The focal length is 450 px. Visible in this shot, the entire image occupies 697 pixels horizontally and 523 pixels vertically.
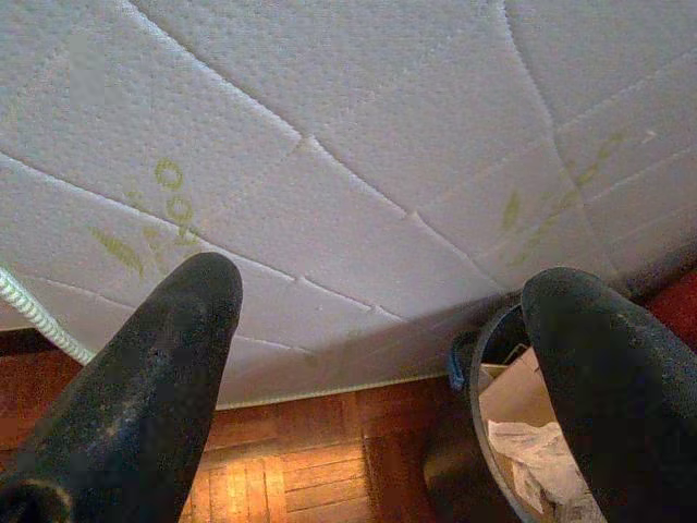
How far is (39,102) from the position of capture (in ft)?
0.57

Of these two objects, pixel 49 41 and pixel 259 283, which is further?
pixel 259 283

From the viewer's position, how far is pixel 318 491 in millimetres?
566

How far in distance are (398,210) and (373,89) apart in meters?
0.09

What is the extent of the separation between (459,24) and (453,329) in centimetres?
34.5

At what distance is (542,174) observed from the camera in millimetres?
272

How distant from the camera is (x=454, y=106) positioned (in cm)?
21.1

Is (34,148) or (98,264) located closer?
(34,148)

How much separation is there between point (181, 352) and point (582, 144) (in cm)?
25.9

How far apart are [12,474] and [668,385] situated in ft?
0.28

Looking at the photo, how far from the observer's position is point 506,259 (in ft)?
1.18

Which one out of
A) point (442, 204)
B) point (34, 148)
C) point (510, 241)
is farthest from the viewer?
point (510, 241)

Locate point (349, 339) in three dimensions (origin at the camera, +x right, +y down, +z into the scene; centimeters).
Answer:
(-0.3, 7.6, 44.6)

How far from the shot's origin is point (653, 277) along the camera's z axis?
45.8cm

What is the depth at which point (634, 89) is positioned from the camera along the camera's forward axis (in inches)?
8.83

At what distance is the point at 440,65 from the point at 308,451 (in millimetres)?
531

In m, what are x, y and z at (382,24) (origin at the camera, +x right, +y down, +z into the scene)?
(0.012, -0.093, 0.169)

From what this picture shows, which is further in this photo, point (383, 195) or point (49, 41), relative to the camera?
point (383, 195)

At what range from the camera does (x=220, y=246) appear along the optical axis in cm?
27.1

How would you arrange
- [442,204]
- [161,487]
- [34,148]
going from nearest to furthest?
1. [161,487]
2. [34,148]
3. [442,204]

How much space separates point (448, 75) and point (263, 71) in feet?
0.27

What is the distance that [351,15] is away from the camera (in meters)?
0.16

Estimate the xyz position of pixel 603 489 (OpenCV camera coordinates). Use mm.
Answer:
(41, 37, 71)
